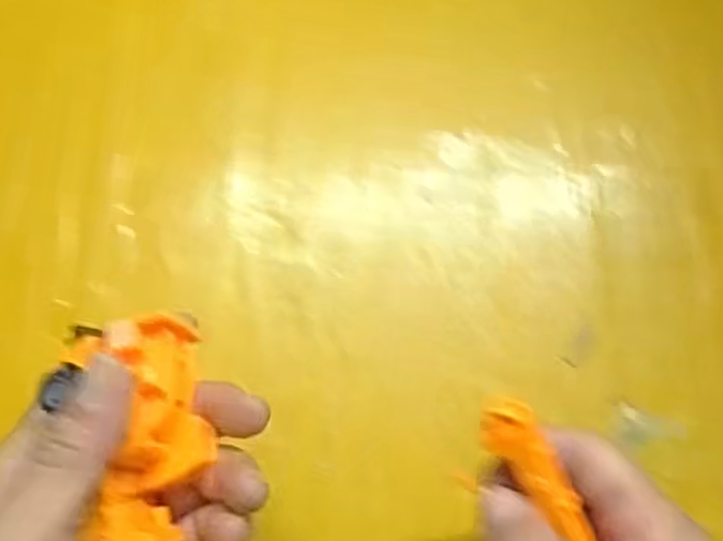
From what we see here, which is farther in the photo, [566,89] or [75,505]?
[566,89]

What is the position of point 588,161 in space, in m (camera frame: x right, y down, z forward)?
(0.113, -0.055, 0.416)

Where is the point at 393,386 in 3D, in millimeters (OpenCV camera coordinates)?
(15, 51, 387)

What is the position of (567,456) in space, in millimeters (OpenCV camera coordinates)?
(72, 65, 302)

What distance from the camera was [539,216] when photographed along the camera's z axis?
1.331ft

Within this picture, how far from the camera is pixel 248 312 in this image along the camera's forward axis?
39.7cm

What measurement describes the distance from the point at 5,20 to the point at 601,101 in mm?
308

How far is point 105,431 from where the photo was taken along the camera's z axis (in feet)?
0.88

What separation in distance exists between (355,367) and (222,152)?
125 mm

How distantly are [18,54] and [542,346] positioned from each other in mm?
297

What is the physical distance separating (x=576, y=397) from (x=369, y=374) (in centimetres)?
9.4

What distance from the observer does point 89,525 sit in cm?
27.2

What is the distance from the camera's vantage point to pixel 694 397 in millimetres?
385

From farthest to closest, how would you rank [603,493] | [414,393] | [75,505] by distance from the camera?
[414,393]
[603,493]
[75,505]

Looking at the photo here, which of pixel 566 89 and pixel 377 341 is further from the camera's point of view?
pixel 566 89

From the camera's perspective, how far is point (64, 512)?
26.1cm

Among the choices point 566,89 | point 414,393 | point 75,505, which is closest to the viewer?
point 75,505

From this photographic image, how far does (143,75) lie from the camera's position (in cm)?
43.6

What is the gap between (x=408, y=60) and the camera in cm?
44.1

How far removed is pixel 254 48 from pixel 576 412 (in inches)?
9.52

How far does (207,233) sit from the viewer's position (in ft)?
1.33

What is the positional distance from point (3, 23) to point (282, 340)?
0.22 m

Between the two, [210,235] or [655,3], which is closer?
[210,235]
